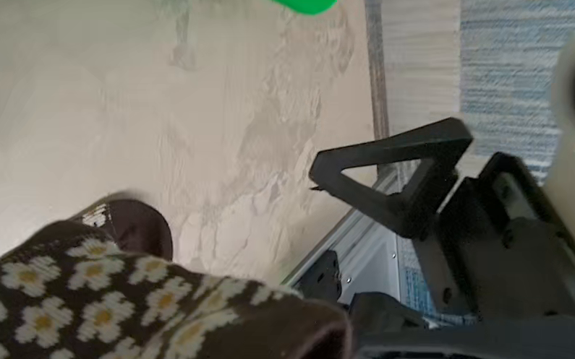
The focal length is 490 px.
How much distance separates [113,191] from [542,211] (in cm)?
27.2

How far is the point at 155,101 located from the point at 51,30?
0.081 meters

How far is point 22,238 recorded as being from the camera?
0.300 metres

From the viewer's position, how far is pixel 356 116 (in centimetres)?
61.2

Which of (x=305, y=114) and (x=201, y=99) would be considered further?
(x=305, y=114)

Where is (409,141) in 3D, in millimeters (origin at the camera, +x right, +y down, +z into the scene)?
(60, -16, 237)

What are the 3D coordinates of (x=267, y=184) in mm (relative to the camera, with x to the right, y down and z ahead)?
(-18, 7, 483)

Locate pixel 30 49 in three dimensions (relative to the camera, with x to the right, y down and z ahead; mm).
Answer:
(-147, -68, 299)

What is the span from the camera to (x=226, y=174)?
0.436 m

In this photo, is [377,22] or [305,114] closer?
[305,114]

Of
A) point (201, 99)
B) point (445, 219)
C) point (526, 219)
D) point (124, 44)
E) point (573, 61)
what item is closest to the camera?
point (573, 61)

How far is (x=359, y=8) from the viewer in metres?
0.591

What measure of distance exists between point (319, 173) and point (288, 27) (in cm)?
28.3

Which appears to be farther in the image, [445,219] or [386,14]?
[386,14]

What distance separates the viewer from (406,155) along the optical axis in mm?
237

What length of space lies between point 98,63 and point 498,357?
29.0 cm

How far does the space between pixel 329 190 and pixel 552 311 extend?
113 millimetres

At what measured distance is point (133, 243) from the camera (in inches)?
14.16

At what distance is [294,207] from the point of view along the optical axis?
1.706ft

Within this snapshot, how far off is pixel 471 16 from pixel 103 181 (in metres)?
0.486

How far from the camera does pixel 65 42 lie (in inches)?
12.39

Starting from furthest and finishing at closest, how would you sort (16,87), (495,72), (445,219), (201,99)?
(495,72) → (201,99) → (16,87) → (445,219)

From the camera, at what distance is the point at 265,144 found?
0.476 m
